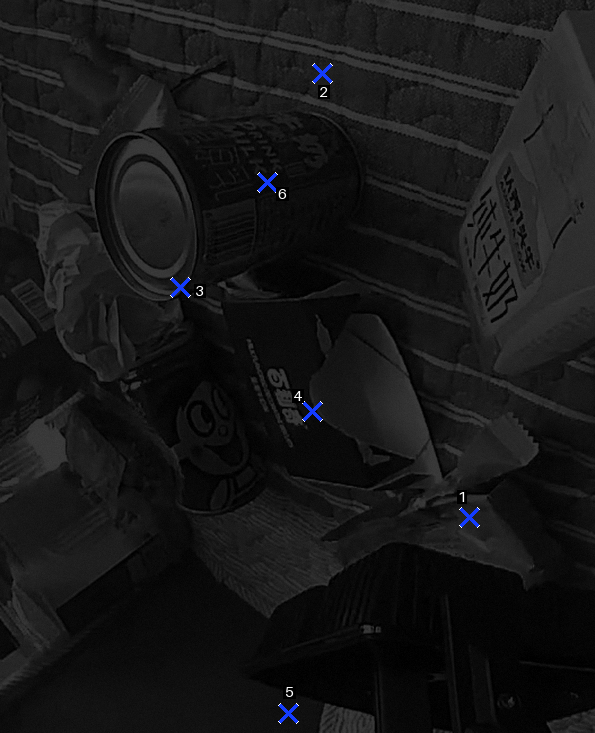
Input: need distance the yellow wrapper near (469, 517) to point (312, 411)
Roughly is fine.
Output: ~8 centimetres
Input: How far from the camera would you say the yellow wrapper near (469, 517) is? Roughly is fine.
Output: 27 centimetres or so.
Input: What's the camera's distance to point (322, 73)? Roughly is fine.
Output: I'd say 24 centimetres.
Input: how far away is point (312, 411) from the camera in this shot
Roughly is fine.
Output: The camera is 29 centimetres from point (312, 411).
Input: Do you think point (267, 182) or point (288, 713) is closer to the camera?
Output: Point (267, 182) is nearer.
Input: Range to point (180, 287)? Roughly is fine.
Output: It's roughly 21 centimetres from the lens.
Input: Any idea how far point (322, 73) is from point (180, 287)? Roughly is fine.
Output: Straight line: 10 centimetres.
